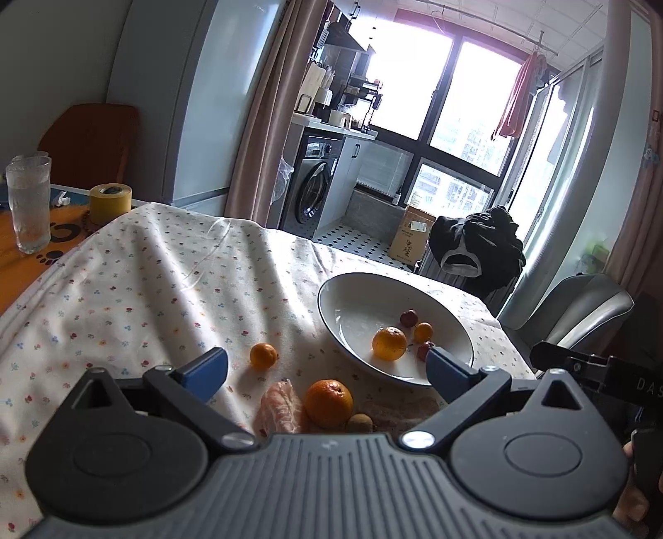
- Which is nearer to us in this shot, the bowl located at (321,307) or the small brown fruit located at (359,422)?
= small brown fruit
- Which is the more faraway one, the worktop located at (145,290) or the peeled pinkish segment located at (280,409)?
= worktop
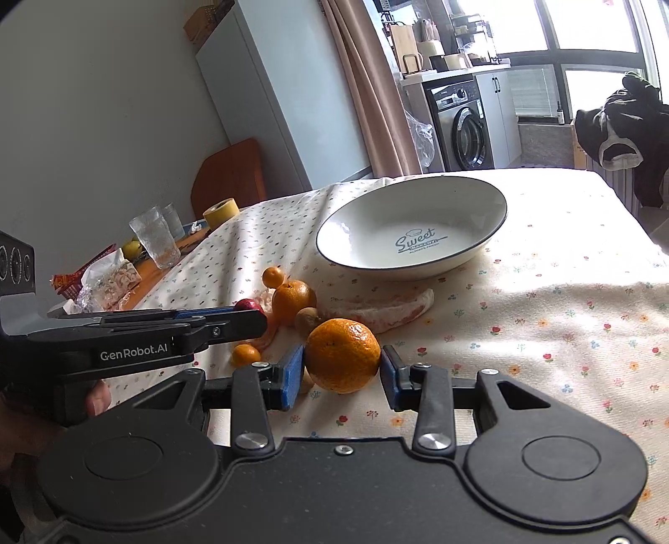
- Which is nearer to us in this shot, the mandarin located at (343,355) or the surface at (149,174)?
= mandarin located at (343,355)
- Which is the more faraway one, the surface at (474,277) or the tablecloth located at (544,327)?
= surface at (474,277)
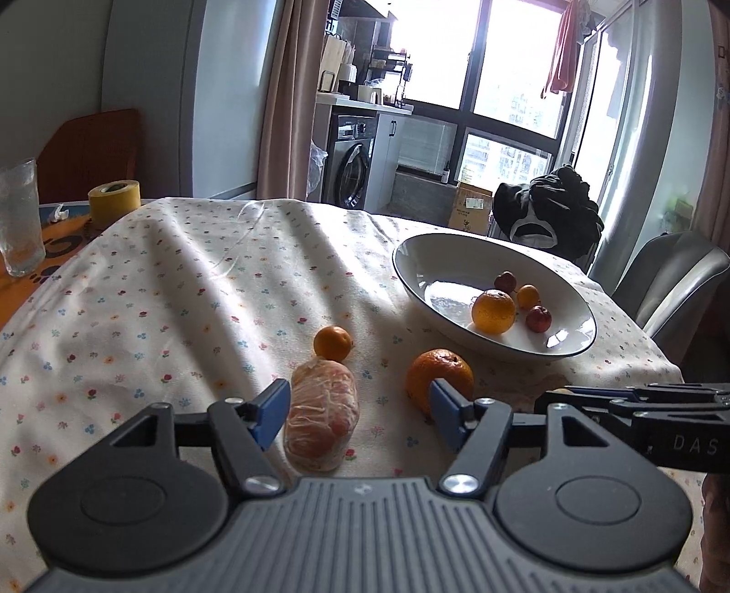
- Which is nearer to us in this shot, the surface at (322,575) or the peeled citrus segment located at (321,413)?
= surface at (322,575)
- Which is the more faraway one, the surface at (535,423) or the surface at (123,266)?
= surface at (123,266)
